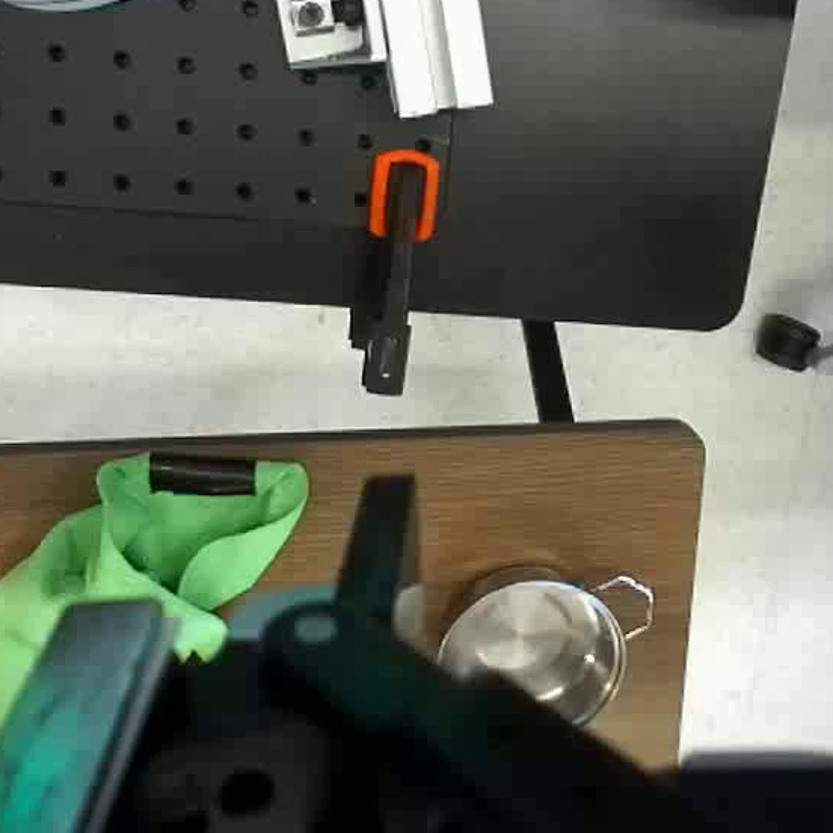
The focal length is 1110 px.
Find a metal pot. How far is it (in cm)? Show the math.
Location: (537, 645)
Edges: (468, 595), (624, 659)
Span in pixels = sqrt((624 - 468)^2 + (659 - 595)^2) = 169 px
Real span: about 8.9 cm
Depth = focal length * real span / span in pixels = 1110 * 8.9 / 169 = 58.5 cm
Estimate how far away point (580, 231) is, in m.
0.534
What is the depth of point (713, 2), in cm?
51.1
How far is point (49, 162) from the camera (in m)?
0.472
